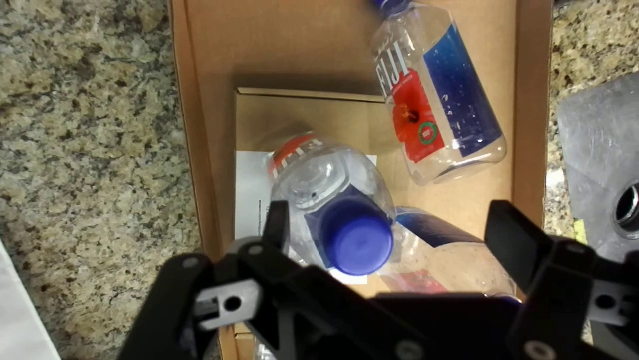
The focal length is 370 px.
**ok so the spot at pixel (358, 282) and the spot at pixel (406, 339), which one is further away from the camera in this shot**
The spot at pixel (358, 282)

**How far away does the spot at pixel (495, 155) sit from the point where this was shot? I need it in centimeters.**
26.0 cm

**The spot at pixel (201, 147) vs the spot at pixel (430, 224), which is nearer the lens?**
The spot at pixel (430, 224)

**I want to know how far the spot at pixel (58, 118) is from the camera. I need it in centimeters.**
31.1 cm

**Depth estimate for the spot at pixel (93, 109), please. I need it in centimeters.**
31.5 cm

